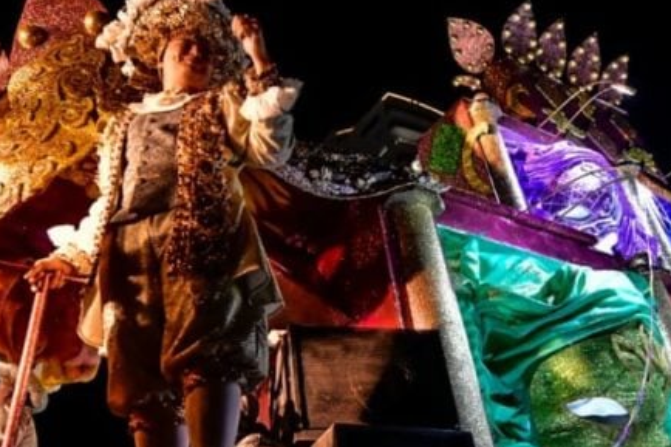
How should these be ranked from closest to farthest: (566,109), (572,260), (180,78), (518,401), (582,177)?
1. (180,78)
2. (518,401)
3. (572,260)
4. (582,177)
5. (566,109)

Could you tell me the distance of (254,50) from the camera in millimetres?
3175

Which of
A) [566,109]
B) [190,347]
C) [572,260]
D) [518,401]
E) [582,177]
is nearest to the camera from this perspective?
[190,347]

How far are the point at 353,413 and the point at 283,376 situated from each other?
0.48m

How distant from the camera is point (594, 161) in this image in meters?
8.27

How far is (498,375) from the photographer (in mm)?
4914

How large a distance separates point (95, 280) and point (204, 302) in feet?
2.55

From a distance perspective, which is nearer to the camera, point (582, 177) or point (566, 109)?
point (582, 177)

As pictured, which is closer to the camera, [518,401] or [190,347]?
[190,347]

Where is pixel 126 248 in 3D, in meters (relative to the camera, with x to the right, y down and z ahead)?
(-0.93, 0.11, 3.18)

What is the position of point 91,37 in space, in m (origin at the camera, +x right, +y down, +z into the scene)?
(-1.51, -1.14, 4.59)

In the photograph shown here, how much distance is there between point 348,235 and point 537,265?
1804 millimetres

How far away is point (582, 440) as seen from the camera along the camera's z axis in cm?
444

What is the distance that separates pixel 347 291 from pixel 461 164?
297cm

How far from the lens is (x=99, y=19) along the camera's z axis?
4.62m

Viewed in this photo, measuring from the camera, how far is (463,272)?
18.0 ft

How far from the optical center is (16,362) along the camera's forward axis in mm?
4878

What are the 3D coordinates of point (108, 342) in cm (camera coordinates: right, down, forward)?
(-96, 51, 301)

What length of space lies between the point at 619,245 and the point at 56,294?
575 cm

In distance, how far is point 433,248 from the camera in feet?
15.9

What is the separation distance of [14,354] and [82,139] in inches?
66.2

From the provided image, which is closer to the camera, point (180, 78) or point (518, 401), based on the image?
point (180, 78)

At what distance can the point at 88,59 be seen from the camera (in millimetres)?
4522
